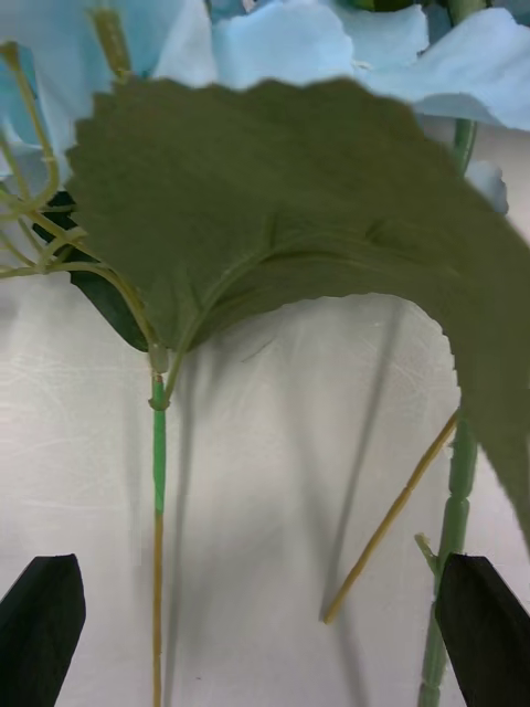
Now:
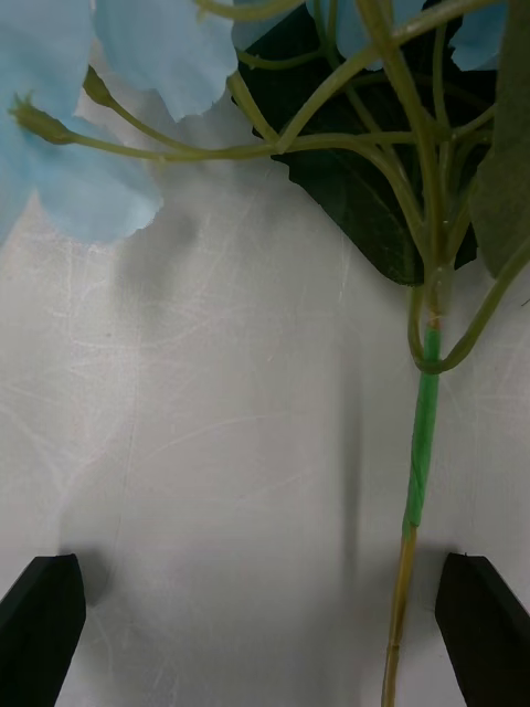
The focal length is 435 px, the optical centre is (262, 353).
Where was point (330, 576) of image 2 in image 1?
[123, 554]
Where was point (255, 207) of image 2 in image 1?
[59, 294]
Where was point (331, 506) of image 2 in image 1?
[121, 503]
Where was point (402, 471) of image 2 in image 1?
[171, 476]
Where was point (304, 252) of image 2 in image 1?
[95, 325]
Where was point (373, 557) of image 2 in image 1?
[153, 539]
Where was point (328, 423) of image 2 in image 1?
[116, 444]
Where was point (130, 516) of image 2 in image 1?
out of view
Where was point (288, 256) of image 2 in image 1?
[84, 328]
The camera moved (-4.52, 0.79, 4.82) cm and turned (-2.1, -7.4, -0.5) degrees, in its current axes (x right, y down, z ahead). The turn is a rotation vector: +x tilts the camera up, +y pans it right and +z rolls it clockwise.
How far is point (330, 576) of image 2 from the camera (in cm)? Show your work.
Same point in image 1: (123, 554)
Lens distortion: small
Corrected for the turn = (123, 554) rotated by (2.1, 7.4, 0.5) degrees = (183, 528)
Parallax in x = 183 - 330 = -147 px
Pixels from centre = 183 - 262 = -79 px
Depth = (focal length × move right - pixels from centre × move ahead) / parallax = (435 × (-4.52) - (-79) × 4.82) / (-147) = (-1966.2 - (-380.78)) / (-147) = -1585.42 / (-147) = 10.8 cm
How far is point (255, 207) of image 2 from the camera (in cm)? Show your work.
Same point in image 1: (59, 294)
Lens distortion: small
Corrected for the turn = (59, 294) rotated by (2.1, 7.4, 0.5) degrees = (124, 280)
Parallax in x = 124 - 255 = -131 px
Pixels from centre = 124 - 262 = -138 px
Depth = (focal length × move right - pixels from centre × move ahead) / parallax = (435 × (-4.52) - (-138) × 4.82) / (-131) = (-1966.2 - (-665.16)) / (-131) = -1301.04 / (-131) = 9.9 cm
